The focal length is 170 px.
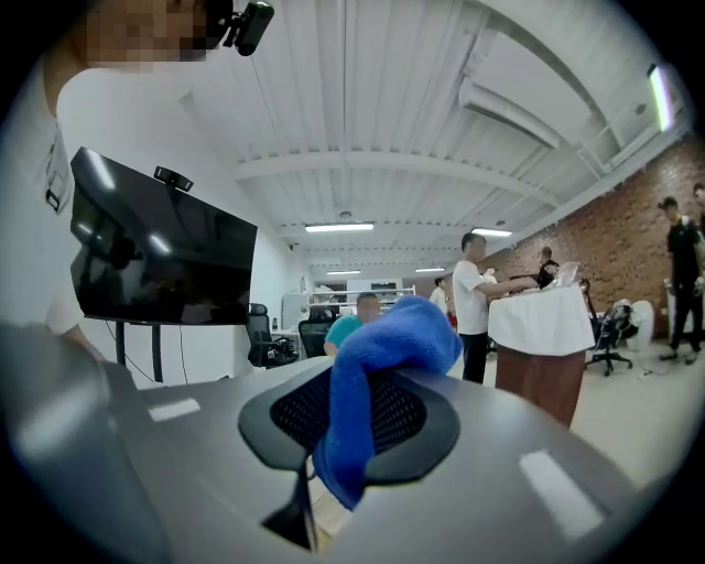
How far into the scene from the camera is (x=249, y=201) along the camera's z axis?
2180mm

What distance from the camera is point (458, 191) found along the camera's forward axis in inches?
93.39

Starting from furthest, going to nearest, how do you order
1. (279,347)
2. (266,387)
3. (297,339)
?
(297,339), (279,347), (266,387)

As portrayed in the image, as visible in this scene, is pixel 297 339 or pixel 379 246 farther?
pixel 379 246

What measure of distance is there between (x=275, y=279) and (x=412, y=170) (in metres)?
2.99

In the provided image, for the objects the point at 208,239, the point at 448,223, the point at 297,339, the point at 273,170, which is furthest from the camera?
the point at 448,223

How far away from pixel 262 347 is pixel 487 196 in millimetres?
4297

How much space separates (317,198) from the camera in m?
2.62

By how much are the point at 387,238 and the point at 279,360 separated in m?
3.53

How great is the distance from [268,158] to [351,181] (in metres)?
1.20

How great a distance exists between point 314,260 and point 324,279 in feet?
1.99

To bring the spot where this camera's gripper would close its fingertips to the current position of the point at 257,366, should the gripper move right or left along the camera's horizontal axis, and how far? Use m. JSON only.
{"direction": "left", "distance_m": 1.167}

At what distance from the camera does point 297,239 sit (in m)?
4.00

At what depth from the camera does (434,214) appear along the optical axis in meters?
3.08

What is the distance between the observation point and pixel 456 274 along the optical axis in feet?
4.28

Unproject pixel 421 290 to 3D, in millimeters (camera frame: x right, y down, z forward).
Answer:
(2099, 403, 4959)

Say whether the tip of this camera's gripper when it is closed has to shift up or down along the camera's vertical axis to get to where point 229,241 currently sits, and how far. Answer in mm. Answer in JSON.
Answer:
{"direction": "up", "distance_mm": 284}

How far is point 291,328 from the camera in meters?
3.01

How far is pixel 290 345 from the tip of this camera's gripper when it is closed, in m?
2.38

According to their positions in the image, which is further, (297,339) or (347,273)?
(347,273)

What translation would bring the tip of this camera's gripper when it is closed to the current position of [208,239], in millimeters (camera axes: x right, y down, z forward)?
(-865, -280, 695)

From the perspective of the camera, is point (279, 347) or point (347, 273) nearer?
point (279, 347)

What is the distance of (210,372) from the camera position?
126.9 centimetres

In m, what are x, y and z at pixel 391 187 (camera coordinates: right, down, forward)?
(0.596, -1.417, 2.415)

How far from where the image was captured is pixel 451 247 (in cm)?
469.5

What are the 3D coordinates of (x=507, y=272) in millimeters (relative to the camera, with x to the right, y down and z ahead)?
(4019, -122, 3451)

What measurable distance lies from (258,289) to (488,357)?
4.18 metres
